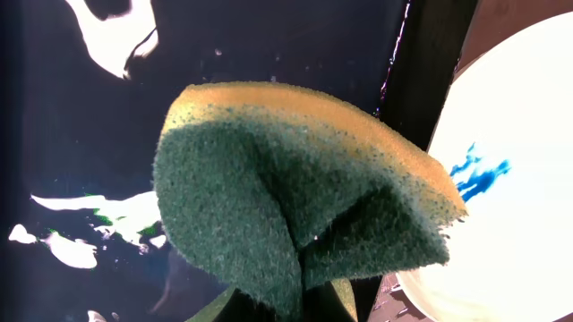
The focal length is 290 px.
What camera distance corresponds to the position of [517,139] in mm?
164

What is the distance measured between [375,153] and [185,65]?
100 millimetres

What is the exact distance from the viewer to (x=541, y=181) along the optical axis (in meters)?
0.176

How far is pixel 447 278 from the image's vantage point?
0.189 m

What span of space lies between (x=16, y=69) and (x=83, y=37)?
0.099ft

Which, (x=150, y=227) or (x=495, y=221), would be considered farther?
(x=495, y=221)

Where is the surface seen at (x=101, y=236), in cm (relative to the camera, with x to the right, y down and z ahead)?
(-9.3, 3.8, 14.5)

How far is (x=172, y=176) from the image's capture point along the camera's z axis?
2.33 inches

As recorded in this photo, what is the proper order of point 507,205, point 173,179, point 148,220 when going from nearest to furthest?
point 173,179 < point 148,220 < point 507,205

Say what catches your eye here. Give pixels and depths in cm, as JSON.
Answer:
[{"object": "green-and-yellow sponge", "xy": [295, 197], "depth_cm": 6.5}]

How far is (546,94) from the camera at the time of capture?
0.157 m

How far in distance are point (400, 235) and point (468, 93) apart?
117 mm

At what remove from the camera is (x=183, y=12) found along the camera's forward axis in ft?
0.399

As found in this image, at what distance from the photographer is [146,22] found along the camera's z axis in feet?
0.395

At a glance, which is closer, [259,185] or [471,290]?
[259,185]

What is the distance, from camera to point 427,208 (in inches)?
2.44

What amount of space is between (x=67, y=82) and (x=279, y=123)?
115 millimetres

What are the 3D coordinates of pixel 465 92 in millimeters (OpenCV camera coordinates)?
(88, -34, 143)
